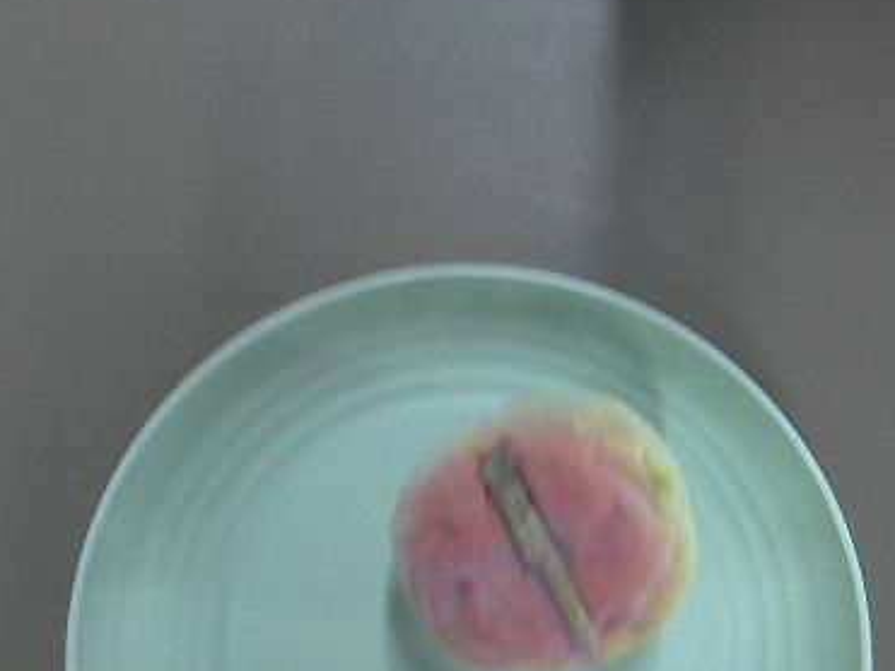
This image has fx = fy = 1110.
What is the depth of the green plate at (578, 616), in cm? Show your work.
True span ≈ 22.7 cm
Edges: (71, 616), (864, 616)
Apparent span = 864 - 71 = 793 px
Depth = focal length * true span / apparent span = 1110 * 22.7 / 793 = 31.8 cm
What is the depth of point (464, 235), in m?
0.354
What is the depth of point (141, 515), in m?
0.326
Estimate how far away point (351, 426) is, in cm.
34.0
